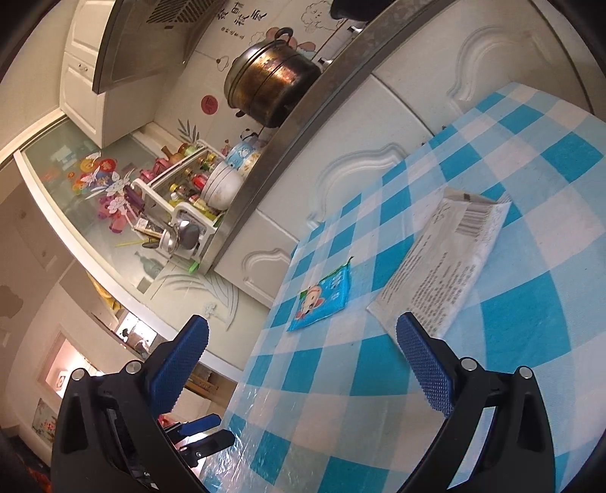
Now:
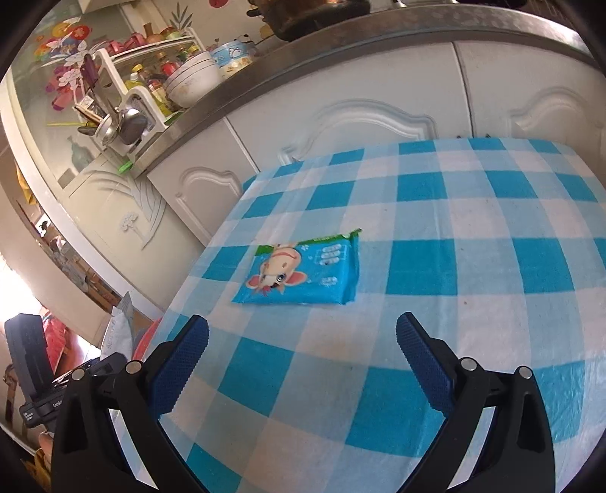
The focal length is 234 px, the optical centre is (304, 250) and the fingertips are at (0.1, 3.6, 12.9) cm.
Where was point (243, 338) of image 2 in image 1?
[295, 352]
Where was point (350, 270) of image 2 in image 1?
[347, 284]
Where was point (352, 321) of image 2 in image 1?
[352, 317]
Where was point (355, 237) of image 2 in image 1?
[349, 263]
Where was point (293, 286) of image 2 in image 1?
[317, 307]
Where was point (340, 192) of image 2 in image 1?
[347, 235]
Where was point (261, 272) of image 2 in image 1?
[301, 307]
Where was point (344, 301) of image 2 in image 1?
[345, 304]
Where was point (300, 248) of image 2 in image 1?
[320, 284]
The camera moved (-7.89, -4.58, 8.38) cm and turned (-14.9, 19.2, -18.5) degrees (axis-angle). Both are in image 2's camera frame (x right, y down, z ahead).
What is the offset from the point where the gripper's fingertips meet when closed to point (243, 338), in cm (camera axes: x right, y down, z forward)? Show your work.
In image 1: (295, 352)
Lens distortion: small
Without the rotation = (295, 352) rotated by (14.9, -19.2, 18.5) degrees = (193, 271)
Shift in y = 271 - 338 = -67 px
Pixels from centre = 271 - 250 = 21 px
Depth = (focal length · move down - pixels from centre · move ahead) / shift = (234 · (-4.58) - 21 · 8.38) / (-67) = (-1071.72 - 175.98) / (-67) = -1247.7 / (-67) = 18.6 cm
Right of the camera ≈ -5.3 cm
Down from the camera ≈ 7.6 cm
From the fingertips = (right, down, depth) - fingertips = (-5.3, 7.6, 18.6) - (0.1, 3.6, 12.9) = (-5.4, 4.0, 5.7) cm
Would closing now pinch that exact spot? no
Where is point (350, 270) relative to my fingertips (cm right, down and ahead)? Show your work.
In image 1: (347, 284)
Lens distortion: small
Without the rotation = (347, 284) rotated by (14.9, -19.2, 18.5) degrees = (266, 222)
Shift in x = 266 - 350 = -84 px
Pixels from centre = 266 - 304 = -38 px
Depth = (focal length · move right - pixels from centre · move ahead) / shift = (234 · (-7.89) - (-38) · 8.38) / (-84) = (-1846.26 - (-318.44)) / (-84) = -1527.82 / (-84) = 18.2 cm
Right of the camera = (x - centre x) · depth / focal length = (350 - 304) · 18.2 / 234 = 3.6 cm
Down from the camera = (y - centre y) · depth / focal length = (270 - 250) · 18.2 / 234 = 1.6 cm
From the fingertips = (right, down, depth) - fingertips = (3.6, 1.6, 18.2) - (0.1, 3.6, 12.9) = (3.5, -2.0, 5.3) cm
Would closing now pinch that exact spot? no
